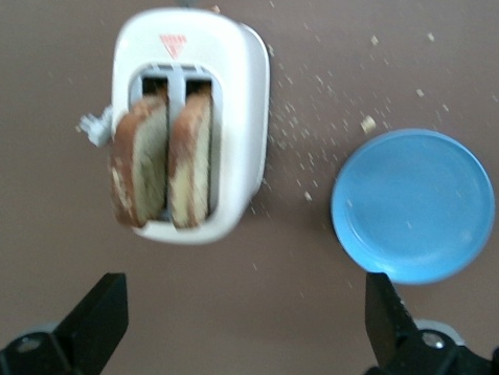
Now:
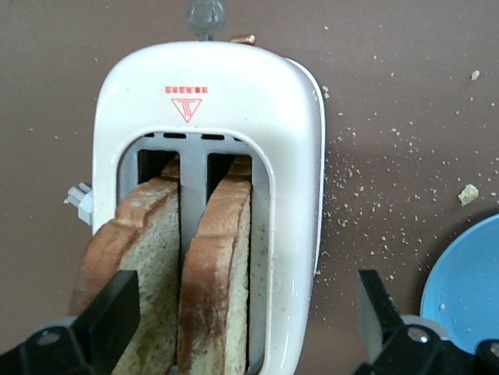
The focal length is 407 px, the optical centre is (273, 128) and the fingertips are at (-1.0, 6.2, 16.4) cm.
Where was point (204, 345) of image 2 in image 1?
[182, 162]
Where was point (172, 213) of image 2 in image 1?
[163, 114]
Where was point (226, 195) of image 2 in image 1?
[196, 101]
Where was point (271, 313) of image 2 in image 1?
[222, 174]
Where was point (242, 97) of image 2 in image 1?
[206, 43]
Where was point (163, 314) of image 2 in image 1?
[157, 172]
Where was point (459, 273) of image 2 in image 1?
[361, 180]
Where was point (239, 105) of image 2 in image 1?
[205, 48]
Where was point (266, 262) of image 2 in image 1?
[220, 145]
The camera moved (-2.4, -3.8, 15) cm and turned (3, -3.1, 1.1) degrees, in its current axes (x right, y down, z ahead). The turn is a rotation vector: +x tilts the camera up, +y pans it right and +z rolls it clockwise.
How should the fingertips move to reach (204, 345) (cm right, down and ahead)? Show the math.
Match in image 1: (182, 162)
Lens distortion: small
Without the rotation = (182, 162) rotated by (-3, 3.1, -1.1) degrees = (205, 185)
Shift in y = 185 - 345 = -160 px
Pixels from centre = 185 - 128 = 57 px
Depth = (focal length × move down - pixels from centre × move ahead) / shift = (407 × (-3.8) - 57 × 15) / (-160) = (-1546.6 - 855) / (-160) = -2401.6 / (-160) = 15.0 cm
Right of the camera = (x - centre x) × depth / focal length = (204 - 273) × 15.0 / 407 = -2.5 cm
Down from the camera = (y - centre y) × depth / focal length = (345 - 128) × 15.0 / 407 = 8.0 cm
Offset = (right, down, depth) - fingertips = (-2.5, 8.0, 15.0) - (-1.0, 6.2, 16.4) = (-1.5, 1.8, -1.4) cm
Between the fingers? maybe
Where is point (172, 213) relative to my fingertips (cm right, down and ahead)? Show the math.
Match in image 1: (163, 114)
Lens distortion: small
Without the rotation = (163, 114) rotated by (-3, 3.1, -1.1) degrees = (186, 137)
Shift in y = 137 - 213 = -76 px
Pixels from centre = 137 - 128 = 9 px
Depth = (focal length × move down - pixels from centre × move ahead) / shift = (407 × (-3.8) - 9 × 15) / (-76) = (-1546.6 - 135) / (-76) = -1681.6 / (-76) = 22.1 cm
Right of the camera = (x - centre x) × depth / focal length = (172 - 273) × 22.1 / 407 = -5.5 cm
Down from the camera = (y - centre y) × depth / focal length = (213 - 128) × 22.1 / 407 = 4.6 cm
Offset = (right, down, depth) - fingertips = (-5.5, 4.6, 22.1) - (-1.0, 6.2, 16.4) = (-4.5, -1.6, 5.7) cm
Between the fingers? no
